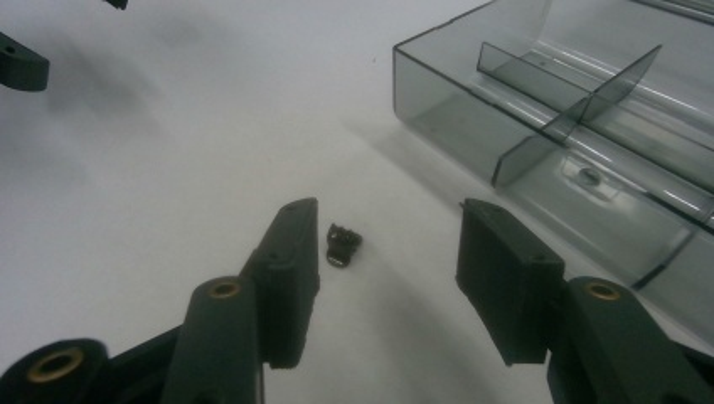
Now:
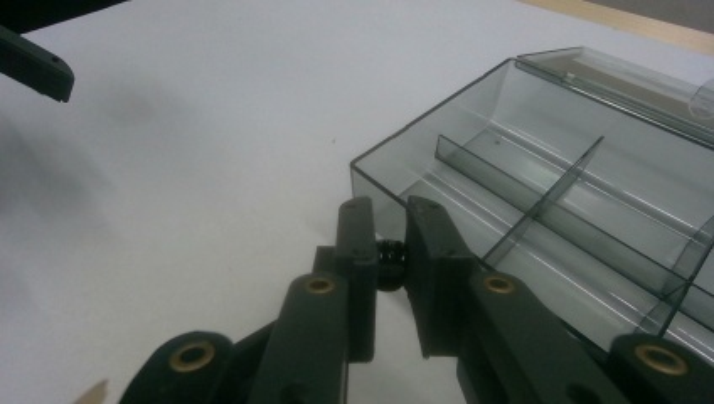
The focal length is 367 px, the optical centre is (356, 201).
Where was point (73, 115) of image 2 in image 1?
[127, 37]
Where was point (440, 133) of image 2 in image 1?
[484, 41]
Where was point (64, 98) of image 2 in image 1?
[122, 6]
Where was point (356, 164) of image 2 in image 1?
[399, 47]
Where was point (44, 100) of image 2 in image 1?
[102, 25]
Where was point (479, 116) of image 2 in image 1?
[526, 32]
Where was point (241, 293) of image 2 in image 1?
[280, 181]
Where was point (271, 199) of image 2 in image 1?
[312, 106]
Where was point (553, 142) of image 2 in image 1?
[605, 62]
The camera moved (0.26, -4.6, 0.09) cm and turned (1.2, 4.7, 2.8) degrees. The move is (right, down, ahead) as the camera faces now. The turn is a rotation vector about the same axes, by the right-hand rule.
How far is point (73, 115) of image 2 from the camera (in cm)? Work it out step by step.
Same point in image 1: (127, 37)
Lens distortion: small
Without the rotation = (127, 37) rotated by (-1.2, -4.7, -2.8) degrees = (77, 50)
Disparity in y = 50 − 115 = -65 px
Pixels from centre = 50 − 201 = -151 px
Depth = (focal length × move down − pixels from centre × move ahead) / disparity = (367 × (-4.6) − (-151) × 0.09) / (-65) = (-1688.2 − (-13.59)) / (-65) = -1674.61 / (-65) = 25.8 cm
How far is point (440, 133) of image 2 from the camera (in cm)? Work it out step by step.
Same point in image 1: (484, 41)
Lens distortion: small
Without the rotation = (484, 41) rotated by (-1.2, -4.7, -2.8) degrees = (443, 49)
Disparity in y = 49 − 133 = -84 px
Pixels from centre = 49 − 201 = -152 px
Depth = (focal length × move down − pixels from centre × move ahead) / disparity = (367 × (-4.6) − (-152) × 0.09) / (-84) = (-1688.2 − (-13.68)) / (-84) = -1674.52 / (-84) = 19.9 cm
